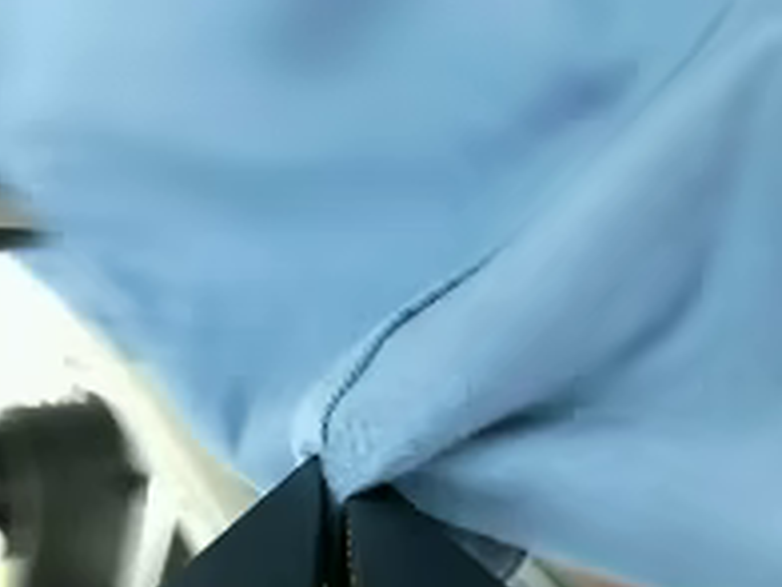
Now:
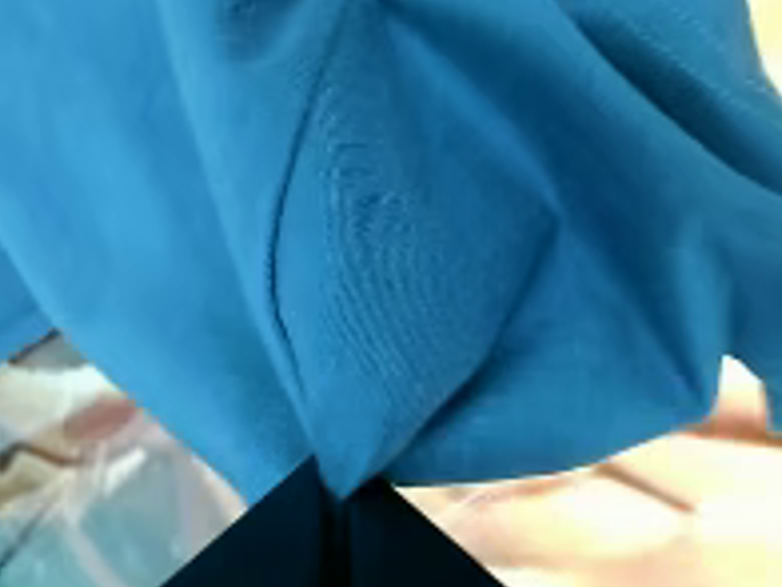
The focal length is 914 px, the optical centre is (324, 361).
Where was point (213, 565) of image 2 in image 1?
on the gripper
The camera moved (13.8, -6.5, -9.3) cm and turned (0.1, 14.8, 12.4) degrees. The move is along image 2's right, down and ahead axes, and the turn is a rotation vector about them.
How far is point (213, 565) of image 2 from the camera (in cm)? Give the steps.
In image 1: it moves with the camera, so can't triangulate
Depth ≈ 14.0 cm
